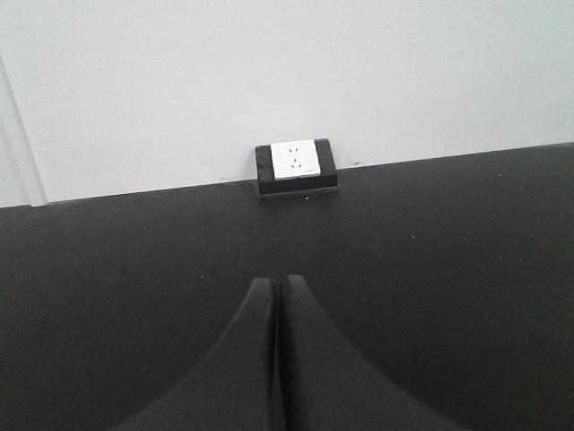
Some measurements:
<question>Which lies at a shorter distance from the camera: point column 311, row 236 or point column 474, row 386?</question>
<answer>point column 474, row 386</answer>
<question>Which lies at a shorter distance from the camera: point column 187, row 245 or point column 325, row 198?</question>
<answer>point column 187, row 245</answer>
<question>Which lies at a shorter distance from the camera: point column 155, row 217 or point column 501, row 136?</question>
<answer>point column 155, row 217</answer>
<question>quick q: point column 178, row 351 under 20 centimetres from the cam? Reply YES or NO.</question>
<answer>NO</answer>
<question>Compute the norm of the vector from point column 501, row 136 to point column 311, row 236. I need it in centimetres.</question>
<answer>50.2</answer>
<question>How far do you reckon point column 178, row 351 is from point column 155, row 217 (centimetres)?</question>
<answer>34.5</answer>
